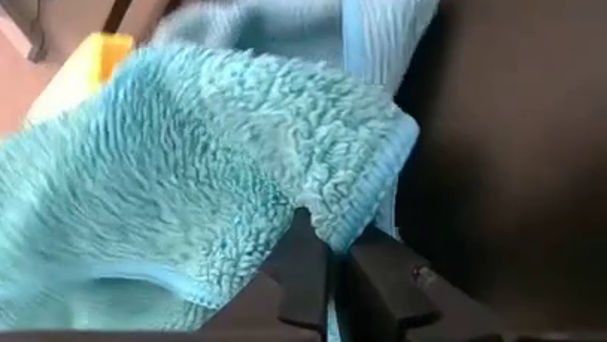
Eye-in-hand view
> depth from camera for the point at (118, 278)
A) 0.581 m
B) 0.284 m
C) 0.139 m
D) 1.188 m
C)
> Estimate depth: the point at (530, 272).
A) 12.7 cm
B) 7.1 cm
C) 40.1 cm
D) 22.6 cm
A)
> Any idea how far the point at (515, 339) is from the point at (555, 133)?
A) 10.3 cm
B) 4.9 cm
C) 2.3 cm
A)
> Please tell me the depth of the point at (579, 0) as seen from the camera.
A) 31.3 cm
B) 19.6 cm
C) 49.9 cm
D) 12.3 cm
D)
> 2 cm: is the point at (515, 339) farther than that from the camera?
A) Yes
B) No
A)
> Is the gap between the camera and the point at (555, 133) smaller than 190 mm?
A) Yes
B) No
A)
